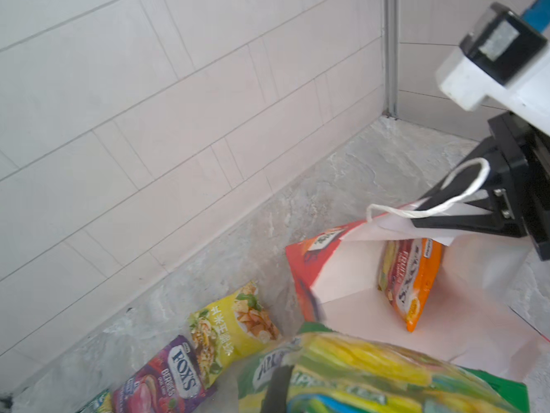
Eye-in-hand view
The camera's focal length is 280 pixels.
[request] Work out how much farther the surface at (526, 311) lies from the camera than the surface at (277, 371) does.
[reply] 30.0 cm
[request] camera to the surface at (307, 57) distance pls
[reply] 68.1 cm
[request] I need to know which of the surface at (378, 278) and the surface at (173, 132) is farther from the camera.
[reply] the surface at (173, 132)
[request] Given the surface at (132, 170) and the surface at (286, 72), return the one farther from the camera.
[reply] the surface at (286, 72)
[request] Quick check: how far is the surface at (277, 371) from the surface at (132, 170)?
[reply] 56.8 cm
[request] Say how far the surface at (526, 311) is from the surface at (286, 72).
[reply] 62.5 cm
